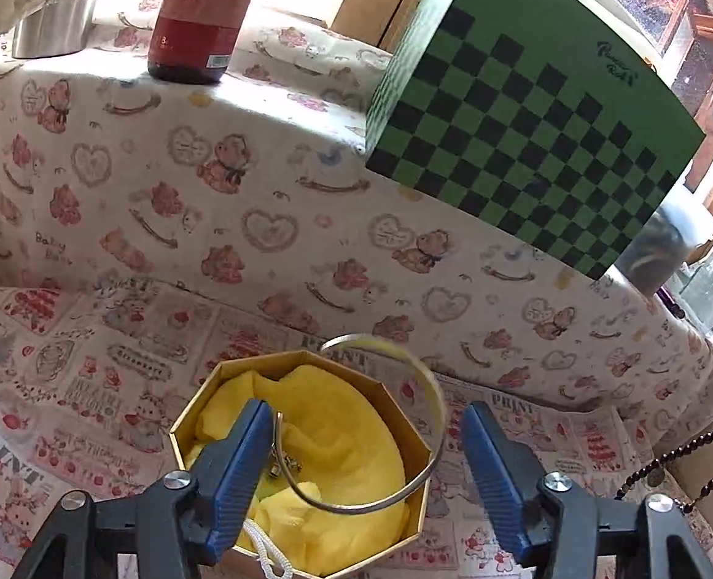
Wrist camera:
**Question:** How far from the camera would you say the surface at (65,136) is? Answer in a sentence.
**Answer:** That's 177 millimeters.

**Question:** How far are the surface at (102,97) and the surface at (474,13) from each other? Tell me briefly.
**Answer:** Looks like 207 millimeters.

**Question:** Please report the distance between the lens and the surface at (80,121). Answer in a sentence.
**Answer:** The depth is 174 millimeters.

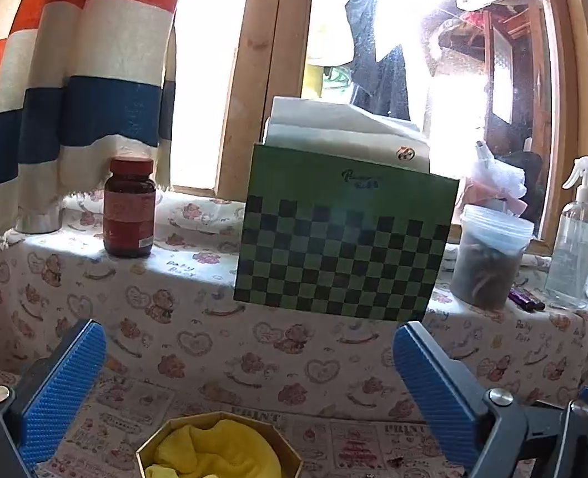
**Question:** How far from the camera would you say the surface at (75,185) is? Answer in a sentence.
**Answer:** That's 272 millimeters.

**Question:** How far are the surface at (351,97) and the surface at (75,185) from each other? Tell me briefly.
**Answer:** Looks like 679 millimeters.

**Question:** Please report the distance between the lens and the surface at (490,235). Answer in a sentence.
**Answer:** The depth is 336 millimeters.

